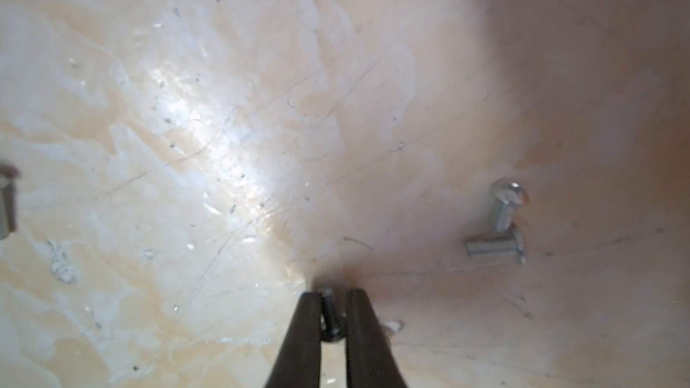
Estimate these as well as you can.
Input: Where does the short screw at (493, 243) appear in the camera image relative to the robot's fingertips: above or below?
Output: above
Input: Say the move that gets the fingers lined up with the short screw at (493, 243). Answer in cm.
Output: right: 5.1 and up: 2.4
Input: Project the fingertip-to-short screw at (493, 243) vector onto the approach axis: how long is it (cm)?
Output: 0.6
